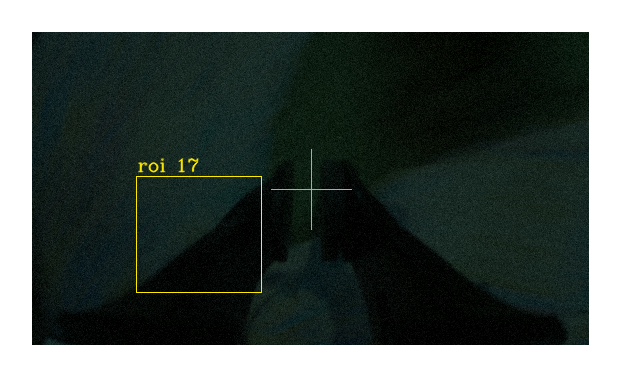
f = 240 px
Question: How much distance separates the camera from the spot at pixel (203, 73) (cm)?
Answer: 25.3

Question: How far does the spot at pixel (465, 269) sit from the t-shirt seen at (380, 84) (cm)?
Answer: 15.3

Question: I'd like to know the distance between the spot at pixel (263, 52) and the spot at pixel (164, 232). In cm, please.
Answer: 22.5

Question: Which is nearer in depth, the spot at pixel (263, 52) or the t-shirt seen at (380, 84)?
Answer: t-shirt seen at (380, 84)

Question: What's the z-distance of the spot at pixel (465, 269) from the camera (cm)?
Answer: 17.1

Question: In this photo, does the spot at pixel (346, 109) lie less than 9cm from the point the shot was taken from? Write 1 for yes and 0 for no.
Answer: 0

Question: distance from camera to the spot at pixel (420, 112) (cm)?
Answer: 17.7

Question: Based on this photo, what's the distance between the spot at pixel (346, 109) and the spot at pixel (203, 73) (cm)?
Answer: 16.7

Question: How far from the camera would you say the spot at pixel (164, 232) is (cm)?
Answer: 27.3

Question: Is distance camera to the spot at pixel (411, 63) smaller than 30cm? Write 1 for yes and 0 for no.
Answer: 1

